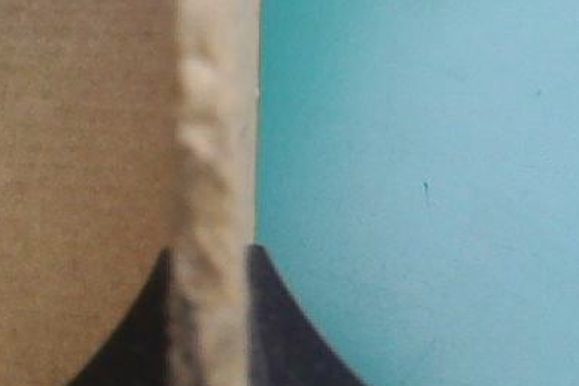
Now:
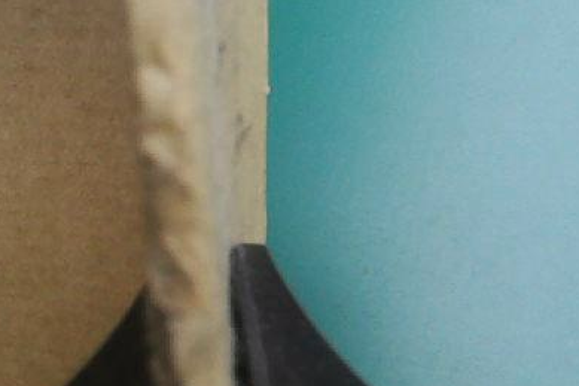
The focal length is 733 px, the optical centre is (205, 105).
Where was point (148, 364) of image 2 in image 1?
on the gripper
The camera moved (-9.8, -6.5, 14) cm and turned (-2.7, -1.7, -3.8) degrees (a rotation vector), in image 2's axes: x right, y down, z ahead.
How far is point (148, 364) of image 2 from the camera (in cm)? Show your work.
Same point in image 1: it moves with the camera, so can't triangulate
Estimated depth ≈ 8.3 cm
